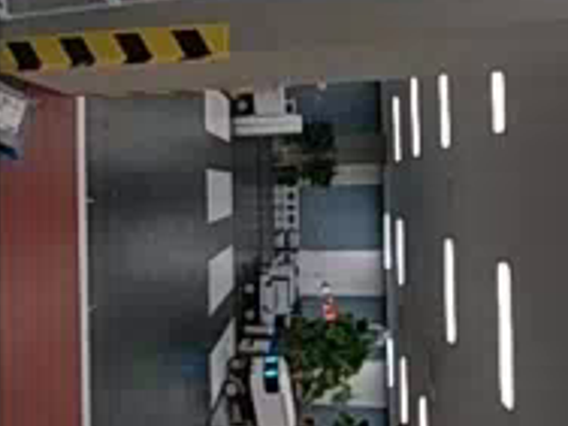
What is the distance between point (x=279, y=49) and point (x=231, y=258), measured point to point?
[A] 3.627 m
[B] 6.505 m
B
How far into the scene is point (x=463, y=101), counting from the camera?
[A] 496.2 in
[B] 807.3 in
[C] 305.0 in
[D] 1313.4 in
C
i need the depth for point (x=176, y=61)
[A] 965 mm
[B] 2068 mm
B
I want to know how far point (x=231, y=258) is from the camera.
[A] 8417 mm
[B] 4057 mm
A
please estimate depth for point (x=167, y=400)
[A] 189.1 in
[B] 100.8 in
A
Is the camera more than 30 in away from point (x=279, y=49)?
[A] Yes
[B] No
A
